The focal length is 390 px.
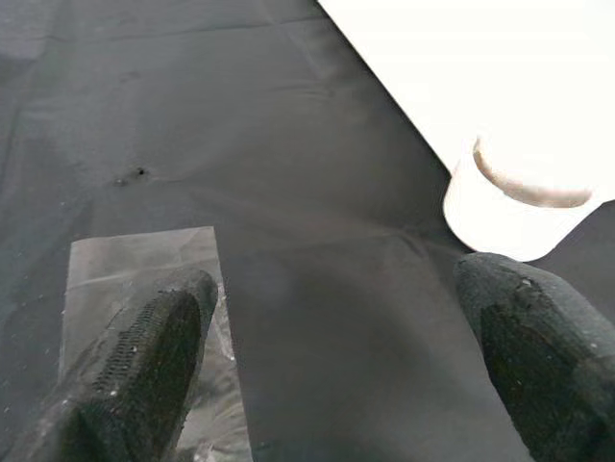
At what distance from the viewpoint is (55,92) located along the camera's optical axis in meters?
0.32

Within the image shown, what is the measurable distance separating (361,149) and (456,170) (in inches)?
3.23

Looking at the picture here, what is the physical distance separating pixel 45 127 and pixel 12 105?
4.4cm

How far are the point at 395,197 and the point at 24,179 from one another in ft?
0.81

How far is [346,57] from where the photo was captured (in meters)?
0.37

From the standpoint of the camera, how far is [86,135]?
11.27 inches

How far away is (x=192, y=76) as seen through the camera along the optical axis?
0.34 m

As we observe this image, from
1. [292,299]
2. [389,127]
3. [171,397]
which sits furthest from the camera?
[389,127]

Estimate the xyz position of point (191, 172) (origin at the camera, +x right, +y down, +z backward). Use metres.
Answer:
(-0.081, -0.039, -0.266)

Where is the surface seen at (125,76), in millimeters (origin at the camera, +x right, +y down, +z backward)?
(-160, -133, -335)

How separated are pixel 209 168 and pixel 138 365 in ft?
0.72

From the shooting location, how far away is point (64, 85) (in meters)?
0.32

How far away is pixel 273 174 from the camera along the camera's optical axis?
27.2 centimetres

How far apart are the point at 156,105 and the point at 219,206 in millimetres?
125

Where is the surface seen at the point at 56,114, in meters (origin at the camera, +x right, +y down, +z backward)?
(-0.197, -0.090, -0.300)

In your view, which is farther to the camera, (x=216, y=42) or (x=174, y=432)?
(x=216, y=42)

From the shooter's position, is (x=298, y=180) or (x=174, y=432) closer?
(x=174, y=432)

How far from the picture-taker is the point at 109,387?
6.0 cm

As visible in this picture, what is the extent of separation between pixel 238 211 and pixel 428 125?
16.0cm

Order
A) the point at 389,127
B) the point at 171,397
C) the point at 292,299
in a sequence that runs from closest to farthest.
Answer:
the point at 171,397 → the point at 292,299 → the point at 389,127

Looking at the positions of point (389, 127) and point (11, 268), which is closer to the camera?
point (11, 268)

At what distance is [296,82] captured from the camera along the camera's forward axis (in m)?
0.34

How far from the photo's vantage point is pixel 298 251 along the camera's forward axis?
9.12 inches
